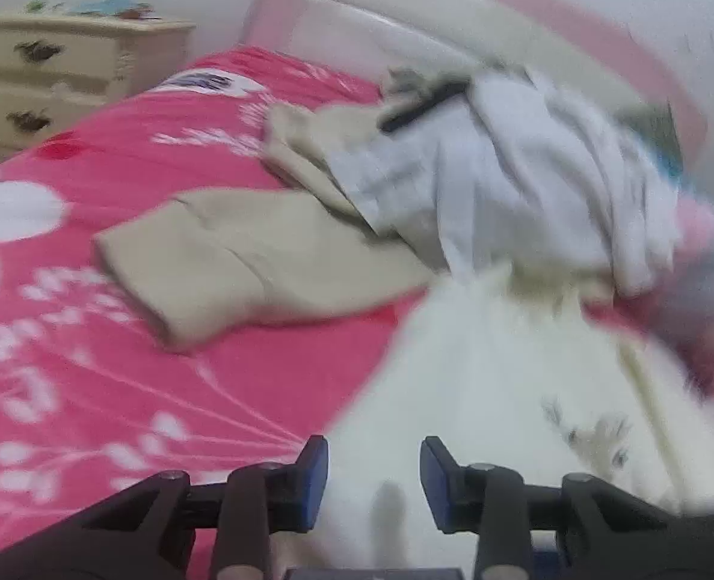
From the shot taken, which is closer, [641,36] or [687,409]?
[687,409]

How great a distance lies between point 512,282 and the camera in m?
0.404

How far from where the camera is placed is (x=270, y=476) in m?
0.094

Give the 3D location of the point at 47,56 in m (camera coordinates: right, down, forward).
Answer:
(-0.747, -0.588, 0.788)

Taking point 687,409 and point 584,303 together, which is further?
point 584,303

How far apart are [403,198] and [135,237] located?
0.236 m

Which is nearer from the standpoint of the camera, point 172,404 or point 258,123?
point 172,404

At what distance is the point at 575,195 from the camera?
0.399 metres

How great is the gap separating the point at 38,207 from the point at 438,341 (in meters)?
0.312

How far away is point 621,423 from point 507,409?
0.117 meters

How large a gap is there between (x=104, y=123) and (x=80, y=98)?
0.637m

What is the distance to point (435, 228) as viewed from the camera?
1.319 ft

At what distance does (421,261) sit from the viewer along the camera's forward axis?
0.402 meters

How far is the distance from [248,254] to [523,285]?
260 millimetres

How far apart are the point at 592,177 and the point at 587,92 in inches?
39.70

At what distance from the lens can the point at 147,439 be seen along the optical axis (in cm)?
17.9

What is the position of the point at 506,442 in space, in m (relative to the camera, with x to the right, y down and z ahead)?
(0.087, 0.088, 0.242)

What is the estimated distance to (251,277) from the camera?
0.860 ft

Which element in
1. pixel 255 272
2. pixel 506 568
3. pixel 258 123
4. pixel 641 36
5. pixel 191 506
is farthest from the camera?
pixel 641 36

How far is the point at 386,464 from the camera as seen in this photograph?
0.650 ft

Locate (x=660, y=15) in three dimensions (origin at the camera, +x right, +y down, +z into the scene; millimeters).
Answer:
(971, -941, 1016)

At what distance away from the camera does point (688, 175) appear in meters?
1.300

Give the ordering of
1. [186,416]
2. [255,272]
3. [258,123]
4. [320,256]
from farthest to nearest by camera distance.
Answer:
[258,123] → [320,256] → [255,272] → [186,416]
